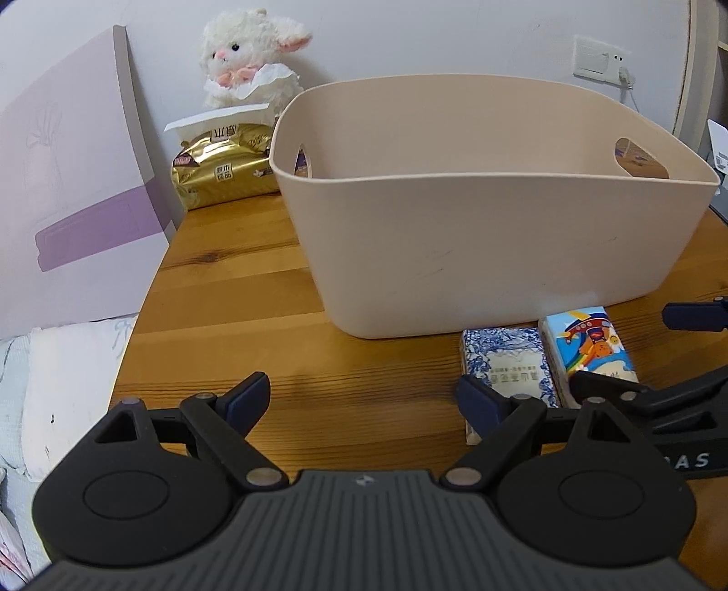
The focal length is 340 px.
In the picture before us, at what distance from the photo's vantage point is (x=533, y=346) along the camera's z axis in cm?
17.3

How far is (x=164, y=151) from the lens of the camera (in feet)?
1.66

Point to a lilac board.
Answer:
(68, 191)

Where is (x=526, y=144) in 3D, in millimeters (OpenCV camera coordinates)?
(166, -157, 296)

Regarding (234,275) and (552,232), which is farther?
(234,275)

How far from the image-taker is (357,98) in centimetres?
26.1

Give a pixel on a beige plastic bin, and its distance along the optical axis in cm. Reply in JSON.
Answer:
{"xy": [492, 227], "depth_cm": 13.4}

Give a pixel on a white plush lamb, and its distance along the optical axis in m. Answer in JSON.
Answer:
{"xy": [248, 59], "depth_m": 0.341}

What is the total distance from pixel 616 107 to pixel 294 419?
14.81 inches

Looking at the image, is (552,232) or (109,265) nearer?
(552,232)

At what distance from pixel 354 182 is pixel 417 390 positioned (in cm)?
12.4

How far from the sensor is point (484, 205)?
0.405ft

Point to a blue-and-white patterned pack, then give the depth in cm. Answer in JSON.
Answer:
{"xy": [505, 368], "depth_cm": 16.7}

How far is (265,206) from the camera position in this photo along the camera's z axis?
0.35 metres

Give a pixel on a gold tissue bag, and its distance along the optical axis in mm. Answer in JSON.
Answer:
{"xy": [223, 168], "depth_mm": 333}

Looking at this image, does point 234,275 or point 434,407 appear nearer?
point 434,407

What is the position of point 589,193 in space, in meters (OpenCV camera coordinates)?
(0.096, -0.044, 0.117)

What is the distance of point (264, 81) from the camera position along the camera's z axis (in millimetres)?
345

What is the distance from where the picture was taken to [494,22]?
15.71 inches

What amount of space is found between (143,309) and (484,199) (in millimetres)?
286

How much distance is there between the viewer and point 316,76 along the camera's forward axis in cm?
46.3

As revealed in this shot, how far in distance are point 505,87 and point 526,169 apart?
0.309 ft

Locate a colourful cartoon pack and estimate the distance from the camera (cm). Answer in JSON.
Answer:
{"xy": [589, 346], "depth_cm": 16.7}
